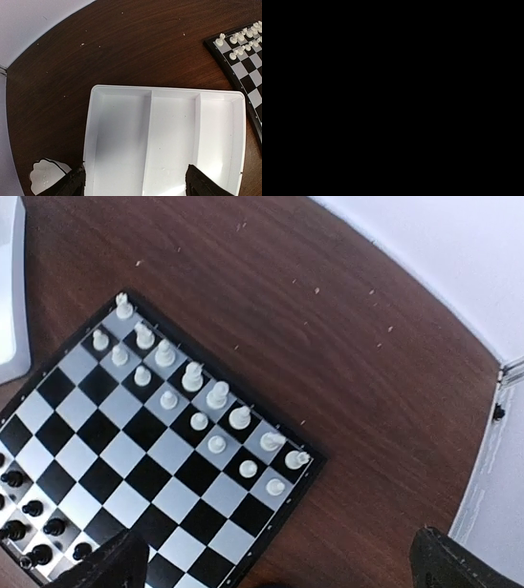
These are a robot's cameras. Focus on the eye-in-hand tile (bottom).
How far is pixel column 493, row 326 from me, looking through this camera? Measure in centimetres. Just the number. 45.4
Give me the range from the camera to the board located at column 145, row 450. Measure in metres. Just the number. 0.277
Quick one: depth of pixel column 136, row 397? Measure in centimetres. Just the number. 28.8
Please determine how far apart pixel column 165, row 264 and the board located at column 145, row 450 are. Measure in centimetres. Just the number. 21.7
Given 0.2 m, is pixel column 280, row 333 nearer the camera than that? Nope.
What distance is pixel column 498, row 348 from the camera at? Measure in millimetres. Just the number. 469
